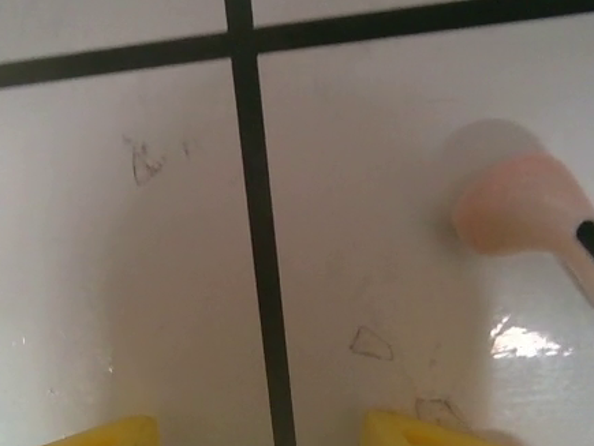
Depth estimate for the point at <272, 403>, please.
about 9.4 cm
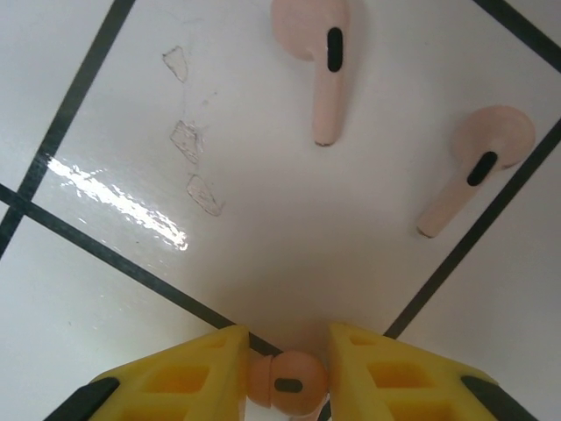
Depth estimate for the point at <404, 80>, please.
about 7.9 cm
